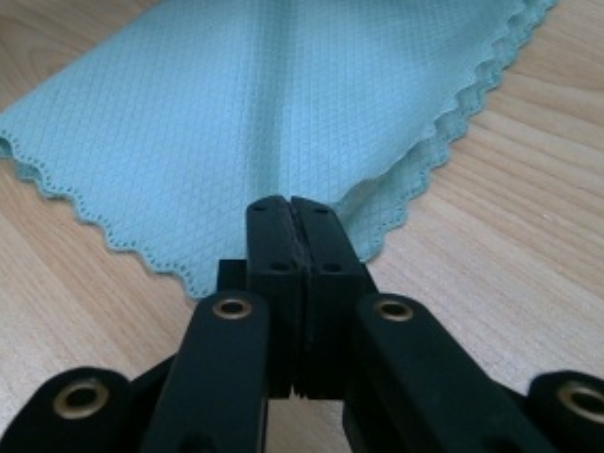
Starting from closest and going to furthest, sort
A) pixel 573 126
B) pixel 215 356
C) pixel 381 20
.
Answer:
pixel 215 356 → pixel 573 126 → pixel 381 20

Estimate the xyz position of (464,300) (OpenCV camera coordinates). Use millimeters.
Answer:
(40, 19, 121)

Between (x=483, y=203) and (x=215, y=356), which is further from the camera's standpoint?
(x=483, y=203)

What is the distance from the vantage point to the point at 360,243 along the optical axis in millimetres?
127

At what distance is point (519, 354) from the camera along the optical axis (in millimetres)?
115

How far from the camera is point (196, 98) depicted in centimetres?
15.2

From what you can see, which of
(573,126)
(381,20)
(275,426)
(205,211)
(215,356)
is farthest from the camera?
(381,20)

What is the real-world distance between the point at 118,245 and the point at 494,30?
0.497 feet

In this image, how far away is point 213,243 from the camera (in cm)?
12.1

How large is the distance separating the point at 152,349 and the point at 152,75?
9.7 centimetres

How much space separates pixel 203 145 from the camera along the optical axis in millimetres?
143

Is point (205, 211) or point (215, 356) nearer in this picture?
point (215, 356)

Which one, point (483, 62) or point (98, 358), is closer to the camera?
point (98, 358)

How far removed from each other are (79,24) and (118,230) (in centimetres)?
10.3

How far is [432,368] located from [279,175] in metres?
0.087

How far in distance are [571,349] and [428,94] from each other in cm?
8.5

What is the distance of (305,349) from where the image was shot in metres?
0.078

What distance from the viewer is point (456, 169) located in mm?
143

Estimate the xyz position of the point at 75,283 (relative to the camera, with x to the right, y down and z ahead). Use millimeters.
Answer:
(-60, 15, 116)

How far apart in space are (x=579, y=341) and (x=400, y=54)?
0.105 m

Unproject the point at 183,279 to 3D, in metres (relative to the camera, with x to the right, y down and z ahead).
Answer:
(-0.031, 0.014, 0.118)

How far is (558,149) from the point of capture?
0.491ft

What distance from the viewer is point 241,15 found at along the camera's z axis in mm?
172
